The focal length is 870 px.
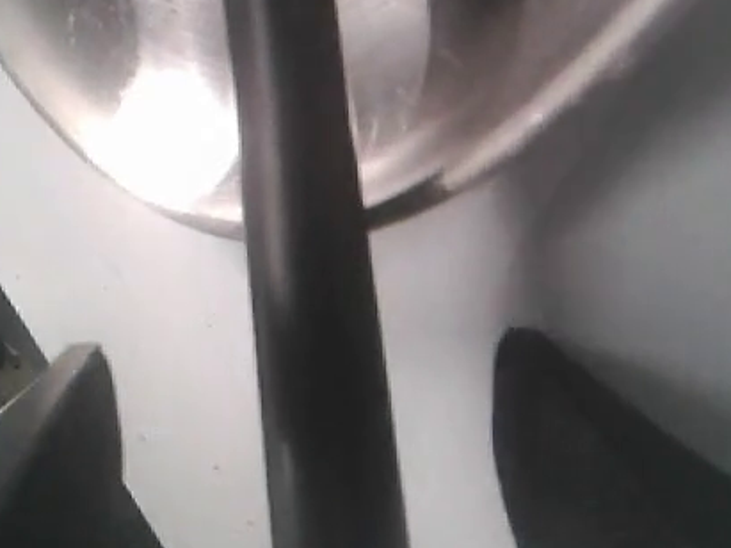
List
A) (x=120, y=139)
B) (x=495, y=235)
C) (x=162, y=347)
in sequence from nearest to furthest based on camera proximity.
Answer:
(x=495, y=235) < (x=120, y=139) < (x=162, y=347)

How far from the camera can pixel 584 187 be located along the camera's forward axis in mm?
118

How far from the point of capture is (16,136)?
0.269 m

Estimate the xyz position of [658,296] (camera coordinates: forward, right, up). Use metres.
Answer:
(0.115, 0.037, -0.003)

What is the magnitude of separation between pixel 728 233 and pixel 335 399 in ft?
0.162

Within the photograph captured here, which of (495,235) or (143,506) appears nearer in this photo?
(495,235)

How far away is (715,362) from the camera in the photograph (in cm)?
11.3

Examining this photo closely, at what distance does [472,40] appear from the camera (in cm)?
11.7

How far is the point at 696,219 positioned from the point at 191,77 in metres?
0.097

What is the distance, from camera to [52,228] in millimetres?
266

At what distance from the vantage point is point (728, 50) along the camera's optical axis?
0.329 ft

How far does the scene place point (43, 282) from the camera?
0.940 feet

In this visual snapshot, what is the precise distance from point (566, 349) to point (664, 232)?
2.4cm

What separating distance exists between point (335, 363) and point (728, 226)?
4.8cm

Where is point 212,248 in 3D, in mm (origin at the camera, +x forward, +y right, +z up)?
(196, -34, 6)

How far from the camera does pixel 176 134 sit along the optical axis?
166 mm

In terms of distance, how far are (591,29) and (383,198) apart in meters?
0.040

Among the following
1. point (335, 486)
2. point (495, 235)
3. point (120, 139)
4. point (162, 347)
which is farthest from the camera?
point (162, 347)

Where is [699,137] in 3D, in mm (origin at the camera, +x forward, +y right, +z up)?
(105, 38, 16)

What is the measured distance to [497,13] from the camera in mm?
113

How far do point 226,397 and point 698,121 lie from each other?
0.445 ft

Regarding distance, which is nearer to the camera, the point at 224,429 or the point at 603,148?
the point at 603,148
